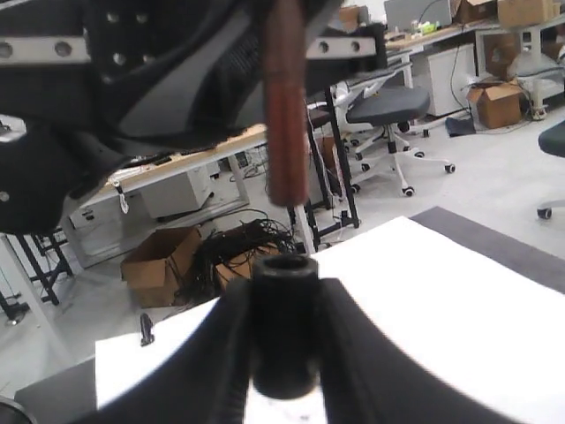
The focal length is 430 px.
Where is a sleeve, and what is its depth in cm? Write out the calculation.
Position in the image: (284, 340)
Edge pixels: (284, 253), (284, 399)
Span in pixels = 399 - 253 = 146 px
Actual span ≈ 3.5 cm
Depth = focal length × actual span / span in pixels = 430 × 3.5 / 146 = 10.3 cm
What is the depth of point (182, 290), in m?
2.030
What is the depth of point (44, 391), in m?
0.645
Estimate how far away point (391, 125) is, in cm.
270.2
